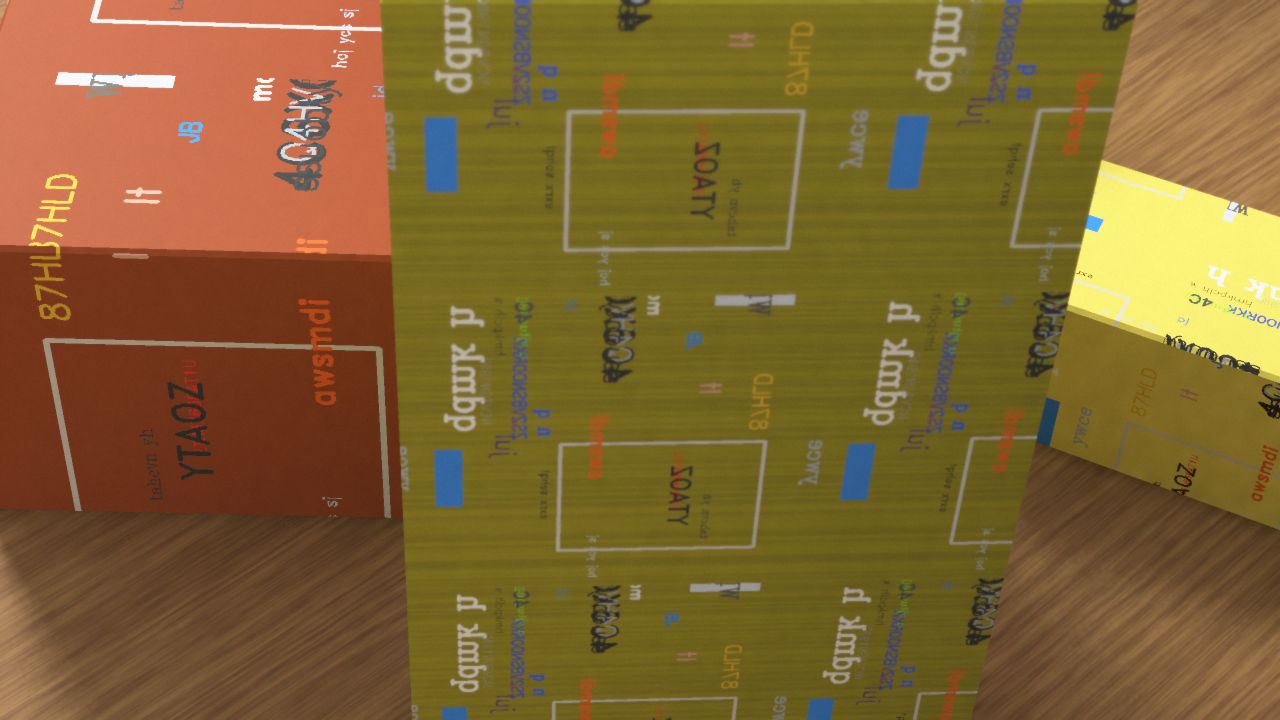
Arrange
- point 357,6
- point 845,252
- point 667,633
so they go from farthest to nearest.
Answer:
point 357,6, point 667,633, point 845,252

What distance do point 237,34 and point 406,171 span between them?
160 mm

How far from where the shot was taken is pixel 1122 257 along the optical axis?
0.42 meters

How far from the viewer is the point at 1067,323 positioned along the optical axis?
0.41 metres

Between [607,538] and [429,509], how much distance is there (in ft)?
0.08

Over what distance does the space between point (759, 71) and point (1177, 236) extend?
0.19 meters

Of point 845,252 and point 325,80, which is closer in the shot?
point 845,252

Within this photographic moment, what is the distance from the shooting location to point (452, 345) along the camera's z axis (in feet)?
0.93

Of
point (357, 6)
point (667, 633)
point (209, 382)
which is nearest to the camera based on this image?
point (667, 633)

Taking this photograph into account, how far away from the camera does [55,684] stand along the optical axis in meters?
0.39

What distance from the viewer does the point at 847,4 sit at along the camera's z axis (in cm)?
25.2

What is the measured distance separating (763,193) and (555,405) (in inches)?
1.68

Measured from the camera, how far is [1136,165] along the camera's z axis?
0.50 m

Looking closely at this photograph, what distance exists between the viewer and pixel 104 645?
39.1 cm

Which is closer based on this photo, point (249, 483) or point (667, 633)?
point (667, 633)

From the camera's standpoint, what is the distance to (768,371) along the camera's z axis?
290mm

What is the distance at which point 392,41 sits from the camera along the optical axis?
0.824ft

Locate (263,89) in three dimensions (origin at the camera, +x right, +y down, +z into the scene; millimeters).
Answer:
(-67, -48, 402)

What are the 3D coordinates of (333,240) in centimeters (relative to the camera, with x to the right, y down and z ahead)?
(-5.0, -2.0, 37.3)

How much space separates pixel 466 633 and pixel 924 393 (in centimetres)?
7.6

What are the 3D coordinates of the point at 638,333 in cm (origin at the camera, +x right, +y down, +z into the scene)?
(0.0, -0.3, 28.4)

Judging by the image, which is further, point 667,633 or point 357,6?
point 357,6

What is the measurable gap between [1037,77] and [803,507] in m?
0.07
